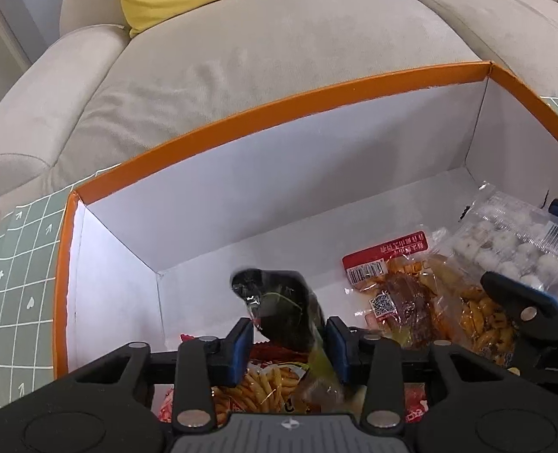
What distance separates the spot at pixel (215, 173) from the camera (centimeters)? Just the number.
19.8
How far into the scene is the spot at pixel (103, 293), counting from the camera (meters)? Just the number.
0.173
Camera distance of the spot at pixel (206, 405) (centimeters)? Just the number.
6.3
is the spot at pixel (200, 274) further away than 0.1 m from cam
Yep.
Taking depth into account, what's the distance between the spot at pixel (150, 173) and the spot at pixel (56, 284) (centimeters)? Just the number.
8.5
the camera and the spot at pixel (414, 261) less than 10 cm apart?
Nope.
